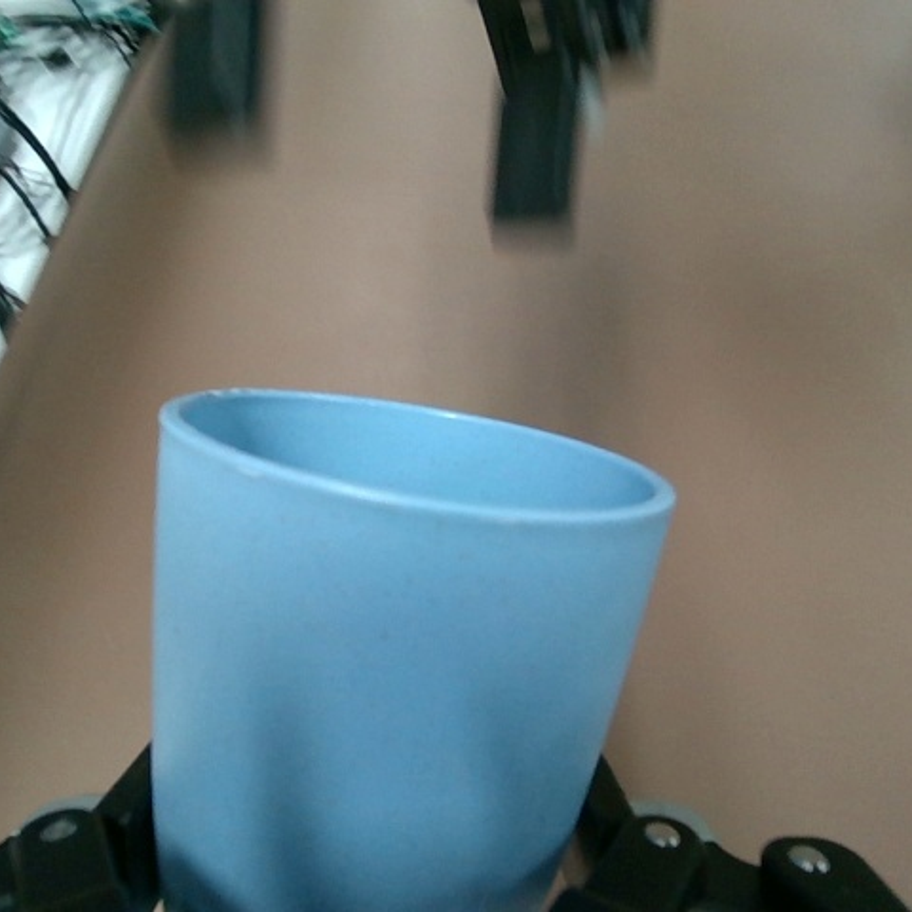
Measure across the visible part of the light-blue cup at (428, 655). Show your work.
Physical size ≈ 6.8 cm
Edges: (153, 649), (628, 660)
Size in the image = √((628 - 153)² + (660 - 649)²) = 475 px
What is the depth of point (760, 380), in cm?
57.2
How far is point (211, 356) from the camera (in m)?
0.599
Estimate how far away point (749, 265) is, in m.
0.638
